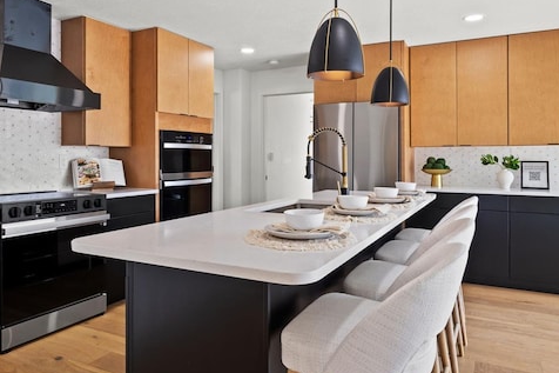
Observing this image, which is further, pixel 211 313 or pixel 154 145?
pixel 154 145

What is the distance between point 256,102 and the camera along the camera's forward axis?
19.4 feet

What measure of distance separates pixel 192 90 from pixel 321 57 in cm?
264

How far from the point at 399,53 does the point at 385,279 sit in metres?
3.11

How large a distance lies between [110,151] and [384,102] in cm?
264

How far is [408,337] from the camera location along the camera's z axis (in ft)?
3.75

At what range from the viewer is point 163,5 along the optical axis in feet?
11.1

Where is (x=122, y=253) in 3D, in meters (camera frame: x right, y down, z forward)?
(-0.48, 0.21, 1.39)

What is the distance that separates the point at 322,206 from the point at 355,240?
1.30 meters

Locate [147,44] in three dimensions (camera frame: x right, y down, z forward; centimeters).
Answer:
(-120, -129, 403)

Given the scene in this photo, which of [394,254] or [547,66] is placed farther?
[547,66]

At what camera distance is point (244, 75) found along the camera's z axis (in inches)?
231

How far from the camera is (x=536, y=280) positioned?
393 cm

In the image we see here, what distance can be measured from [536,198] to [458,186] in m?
0.92

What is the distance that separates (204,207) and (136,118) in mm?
1119

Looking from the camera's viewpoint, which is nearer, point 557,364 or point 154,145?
point 557,364

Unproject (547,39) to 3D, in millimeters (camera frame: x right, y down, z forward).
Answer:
(2464, -1350, 4047)

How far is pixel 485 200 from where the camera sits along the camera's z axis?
4.12 metres

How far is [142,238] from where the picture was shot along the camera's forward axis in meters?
1.61

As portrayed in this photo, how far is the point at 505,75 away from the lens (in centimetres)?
424

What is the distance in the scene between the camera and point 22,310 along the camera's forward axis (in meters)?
2.87

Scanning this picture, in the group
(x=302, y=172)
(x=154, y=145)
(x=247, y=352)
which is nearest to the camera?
(x=247, y=352)

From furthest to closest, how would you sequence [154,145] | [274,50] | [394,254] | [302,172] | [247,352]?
1. [302,172]
2. [274,50]
3. [154,145]
4. [394,254]
5. [247,352]
